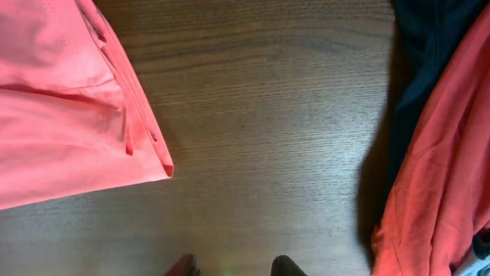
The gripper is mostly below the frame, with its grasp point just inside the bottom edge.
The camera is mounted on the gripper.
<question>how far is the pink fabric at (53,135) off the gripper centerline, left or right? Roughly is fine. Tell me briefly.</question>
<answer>6 inches to the left or so.</answer>
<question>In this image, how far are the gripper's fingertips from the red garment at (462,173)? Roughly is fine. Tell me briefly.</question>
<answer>Close to 9 inches.</answer>
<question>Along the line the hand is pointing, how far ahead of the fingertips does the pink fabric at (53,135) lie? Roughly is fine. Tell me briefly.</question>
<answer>I'd say 7 inches.</answer>
